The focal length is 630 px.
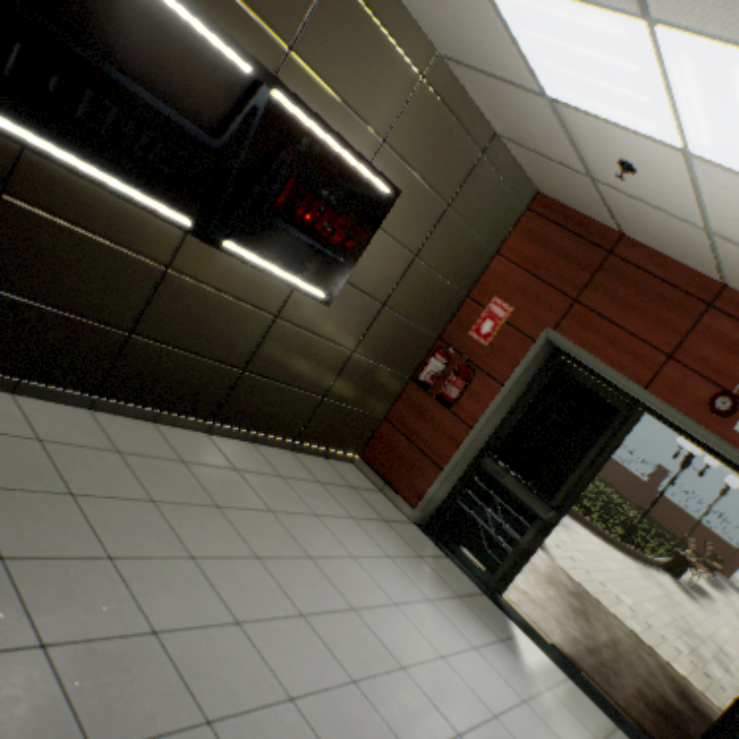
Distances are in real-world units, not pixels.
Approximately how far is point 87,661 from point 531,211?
5356 mm

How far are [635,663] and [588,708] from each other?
6.38 feet

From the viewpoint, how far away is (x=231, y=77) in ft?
12.5

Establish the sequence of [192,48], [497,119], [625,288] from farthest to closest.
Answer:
1. [625,288]
2. [497,119]
3. [192,48]

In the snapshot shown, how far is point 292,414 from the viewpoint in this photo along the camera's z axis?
5705 millimetres

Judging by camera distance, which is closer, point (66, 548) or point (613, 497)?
point (66, 548)

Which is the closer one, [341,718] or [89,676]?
[89,676]

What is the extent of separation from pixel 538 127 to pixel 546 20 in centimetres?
143

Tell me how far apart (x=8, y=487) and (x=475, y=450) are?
4092 millimetres

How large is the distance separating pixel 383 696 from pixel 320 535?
1546mm

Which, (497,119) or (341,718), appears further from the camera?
(497,119)

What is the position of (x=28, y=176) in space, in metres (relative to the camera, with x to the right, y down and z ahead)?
(-1.74, -0.96, 3.47)

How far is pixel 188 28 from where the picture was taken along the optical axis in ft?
11.6

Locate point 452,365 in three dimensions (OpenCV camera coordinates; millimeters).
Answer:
(841, -12, 6310)

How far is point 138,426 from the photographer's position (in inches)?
179

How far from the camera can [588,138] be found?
4.21 m

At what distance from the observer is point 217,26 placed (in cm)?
363

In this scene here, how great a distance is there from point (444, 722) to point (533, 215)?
4630 millimetres

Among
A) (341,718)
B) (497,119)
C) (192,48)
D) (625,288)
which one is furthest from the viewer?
(625,288)

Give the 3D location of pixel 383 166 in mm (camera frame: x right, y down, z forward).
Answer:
(118, -1475, 4892)

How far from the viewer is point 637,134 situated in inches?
145

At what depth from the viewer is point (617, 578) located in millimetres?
12224

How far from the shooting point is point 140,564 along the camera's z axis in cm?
315
